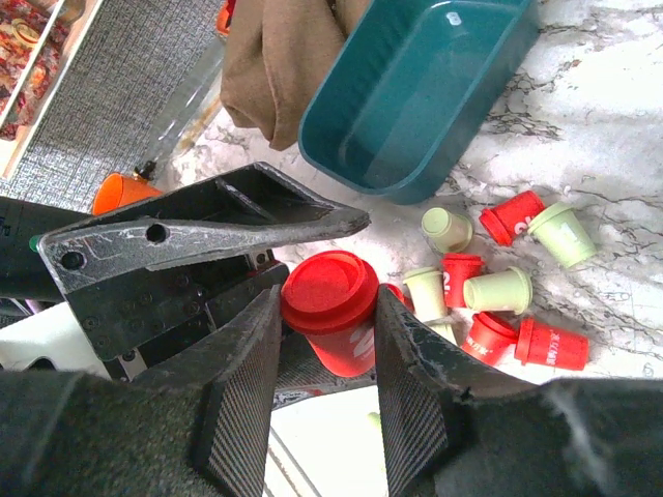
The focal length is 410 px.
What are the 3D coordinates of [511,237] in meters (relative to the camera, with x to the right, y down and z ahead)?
(0.139, -0.010, 0.317)

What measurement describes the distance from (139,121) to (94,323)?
62.6 centimetres

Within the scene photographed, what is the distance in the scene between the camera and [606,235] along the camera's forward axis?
0.30 m

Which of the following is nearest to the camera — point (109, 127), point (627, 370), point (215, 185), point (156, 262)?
point (156, 262)

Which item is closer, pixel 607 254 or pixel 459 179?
pixel 607 254

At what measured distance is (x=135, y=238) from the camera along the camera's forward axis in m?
0.15

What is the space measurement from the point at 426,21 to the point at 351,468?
46.2 centimetres

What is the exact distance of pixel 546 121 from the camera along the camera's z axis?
13.57 inches

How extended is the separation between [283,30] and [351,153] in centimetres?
15.1

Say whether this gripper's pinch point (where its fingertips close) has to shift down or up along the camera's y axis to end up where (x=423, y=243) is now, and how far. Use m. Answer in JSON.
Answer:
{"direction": "up", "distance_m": 0.024}

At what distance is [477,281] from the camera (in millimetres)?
305

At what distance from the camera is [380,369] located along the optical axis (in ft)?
0.40

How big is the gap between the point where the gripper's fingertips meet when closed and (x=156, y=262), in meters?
0.07

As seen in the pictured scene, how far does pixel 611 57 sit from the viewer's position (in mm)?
328

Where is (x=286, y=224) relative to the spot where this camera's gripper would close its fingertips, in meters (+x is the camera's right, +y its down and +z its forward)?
(-0.012, -0.028, 0.001)

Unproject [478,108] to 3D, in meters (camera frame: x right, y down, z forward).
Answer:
(0.123, -0.122, 0.346)

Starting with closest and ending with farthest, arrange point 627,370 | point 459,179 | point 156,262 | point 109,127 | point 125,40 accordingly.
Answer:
point 156,262, point 627,370, point 459,179, point 125,40, point 109,127

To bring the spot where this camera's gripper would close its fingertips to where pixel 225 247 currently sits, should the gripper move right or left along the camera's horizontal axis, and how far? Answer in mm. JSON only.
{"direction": "left", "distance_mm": 35}

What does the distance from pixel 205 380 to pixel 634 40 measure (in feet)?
1.34

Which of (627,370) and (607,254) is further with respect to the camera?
(607,254)

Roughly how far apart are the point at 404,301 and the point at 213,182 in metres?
0.23

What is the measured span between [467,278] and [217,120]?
481 mm

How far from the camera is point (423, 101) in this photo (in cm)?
41.9

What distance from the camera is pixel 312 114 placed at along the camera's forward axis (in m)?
0.42

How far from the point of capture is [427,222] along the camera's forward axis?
0.34 m

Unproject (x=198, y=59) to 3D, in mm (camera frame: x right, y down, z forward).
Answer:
(-218, -309, 652)
